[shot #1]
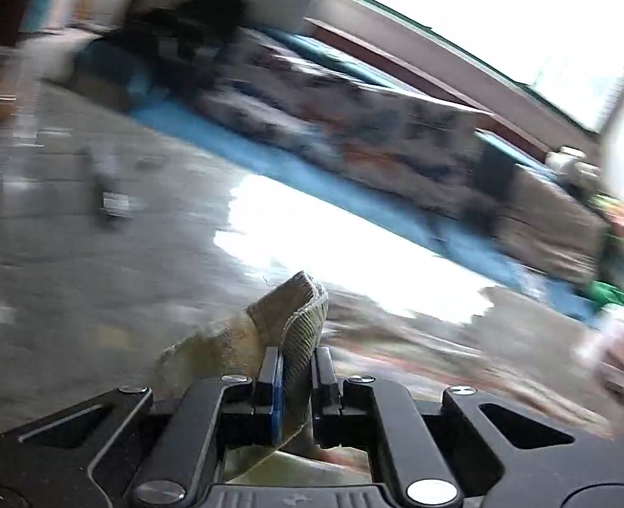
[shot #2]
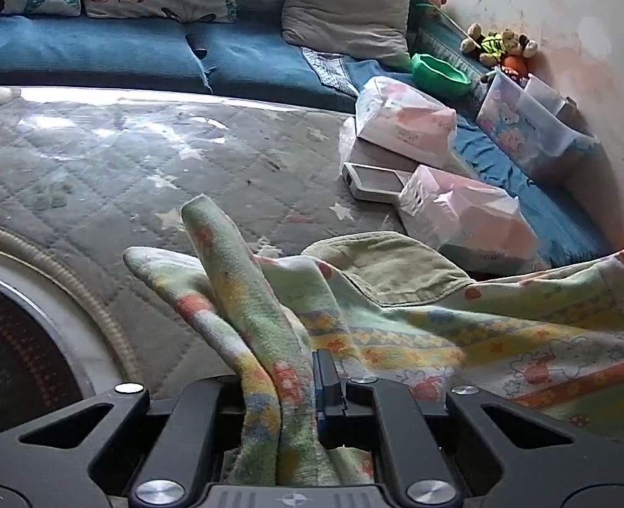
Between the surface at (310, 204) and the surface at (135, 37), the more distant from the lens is the surface at (135, 37).
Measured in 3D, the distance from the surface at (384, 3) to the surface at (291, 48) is 1.8 feet.
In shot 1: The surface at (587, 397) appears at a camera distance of 1.6 feet.
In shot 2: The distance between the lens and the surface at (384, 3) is 6.0 feet.
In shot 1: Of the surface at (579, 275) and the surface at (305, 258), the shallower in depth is the surface at (305, 258).
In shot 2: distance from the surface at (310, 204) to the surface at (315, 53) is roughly 4.7 feet
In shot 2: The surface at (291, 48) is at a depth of 5.3 feet.
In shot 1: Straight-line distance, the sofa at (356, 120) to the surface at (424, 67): 3.1 feet.
